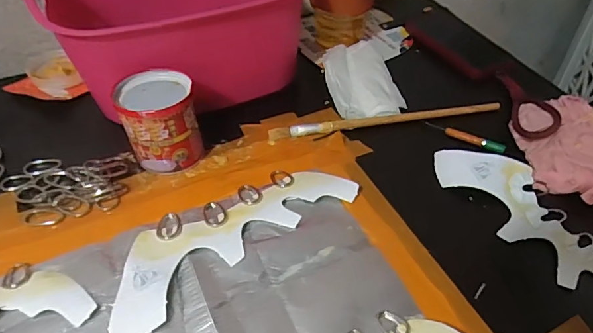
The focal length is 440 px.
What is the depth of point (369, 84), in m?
0.53
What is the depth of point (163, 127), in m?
0.39
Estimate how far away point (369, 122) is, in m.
0.48
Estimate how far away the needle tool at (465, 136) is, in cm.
48.0
